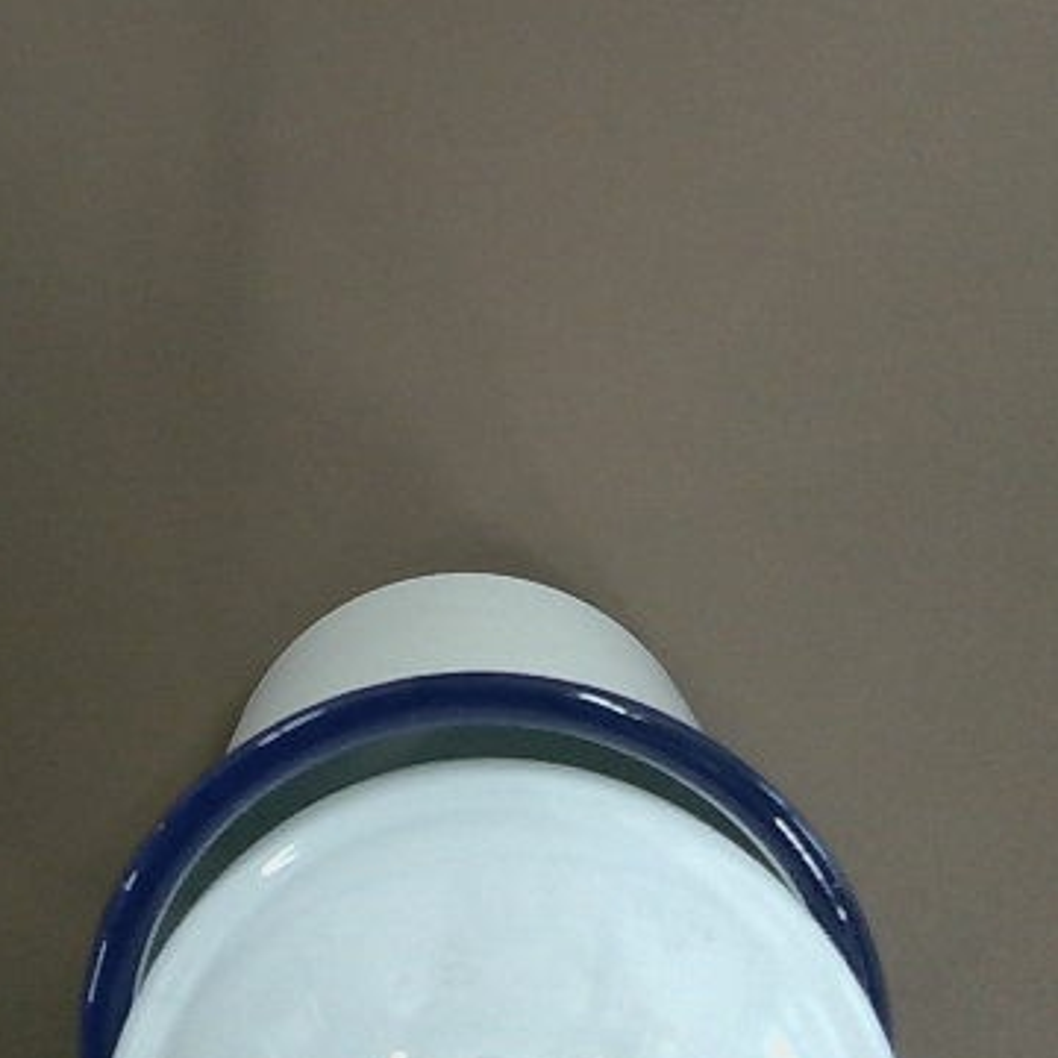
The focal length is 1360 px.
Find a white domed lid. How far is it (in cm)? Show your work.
Location: (495, 956)
Opposite edges: (160, 953), (836, 953)
Size in pixels = 836 − 160 = 676 px
Actual size ≈ 8.0 cm
Distance from the camera = focal length × actual size / size in pixels = 1360 × 8.0 / 676 = 16.1 cm
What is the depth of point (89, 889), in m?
0.295
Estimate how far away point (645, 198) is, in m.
0.292
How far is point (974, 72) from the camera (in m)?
0.290
